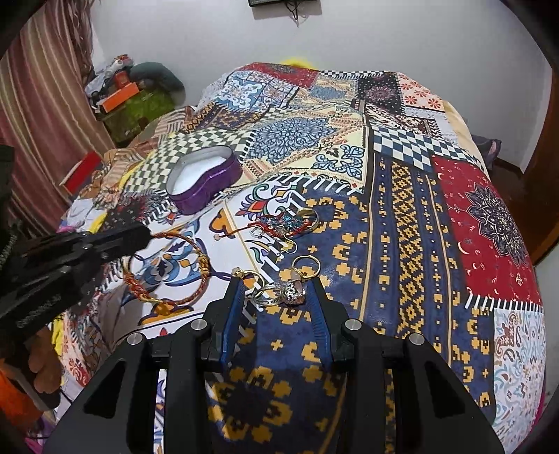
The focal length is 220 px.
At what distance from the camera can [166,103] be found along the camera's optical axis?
1.37 meters

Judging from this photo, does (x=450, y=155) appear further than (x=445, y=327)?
Yes

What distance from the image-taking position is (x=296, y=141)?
0.909ft

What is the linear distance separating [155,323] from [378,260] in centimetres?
15.6

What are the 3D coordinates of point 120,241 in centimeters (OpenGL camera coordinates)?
(-10.0, -0.7, -11.6)

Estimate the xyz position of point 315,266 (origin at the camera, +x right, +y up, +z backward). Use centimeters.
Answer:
(2.8, -2.3, -14.0)

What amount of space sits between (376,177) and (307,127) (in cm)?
14.4

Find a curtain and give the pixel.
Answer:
[42,105]

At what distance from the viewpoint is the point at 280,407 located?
0.07m

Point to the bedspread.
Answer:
(402, 210)

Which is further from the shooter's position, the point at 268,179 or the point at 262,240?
the point at 268,179

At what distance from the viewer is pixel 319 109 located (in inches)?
13.60

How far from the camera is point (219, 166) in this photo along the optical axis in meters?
0.24

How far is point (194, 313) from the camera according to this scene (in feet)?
0.42

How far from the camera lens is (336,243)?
14.7 centimetres

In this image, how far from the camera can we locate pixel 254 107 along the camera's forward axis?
0.48 meters

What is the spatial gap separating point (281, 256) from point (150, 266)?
11.5 cm

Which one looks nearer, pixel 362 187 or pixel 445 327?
pixel 445 327

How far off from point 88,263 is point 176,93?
1.86 m
